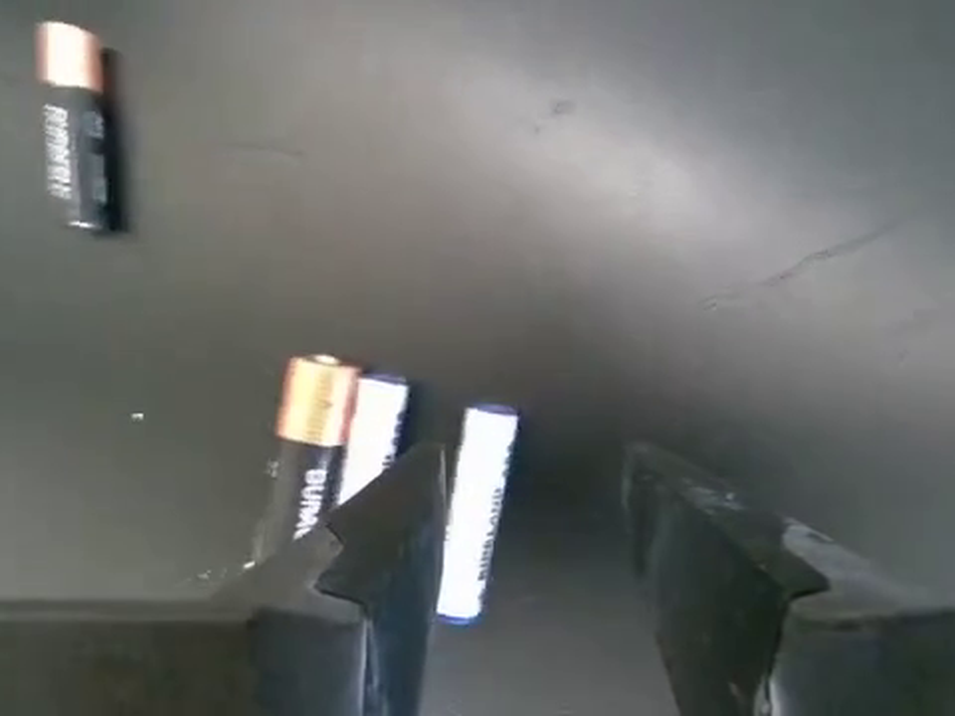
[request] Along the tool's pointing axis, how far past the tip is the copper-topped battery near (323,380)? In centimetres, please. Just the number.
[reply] 1.6
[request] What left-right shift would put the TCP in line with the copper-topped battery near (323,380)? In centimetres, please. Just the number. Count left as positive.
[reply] 3.7
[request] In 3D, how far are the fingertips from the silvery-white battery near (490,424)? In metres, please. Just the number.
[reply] 0.017
